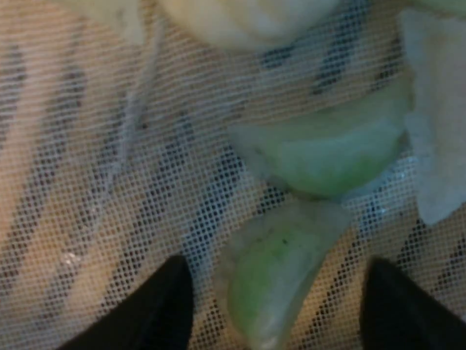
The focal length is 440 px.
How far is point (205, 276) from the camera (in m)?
0.112
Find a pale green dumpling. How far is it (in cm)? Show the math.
Location: (272, 258)
Edge pixels: (235, 332), (304, 202)
Span in the image = sqrt((304 - 235)^2 + (332 - 202)^2) = 147 px
Real span: about 3.7 cm
Distance from the camera = focal length * real span / span in the image = 440 * 3.7 / 147 = 11.1 cm
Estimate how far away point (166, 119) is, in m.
0.104
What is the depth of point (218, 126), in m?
0.105
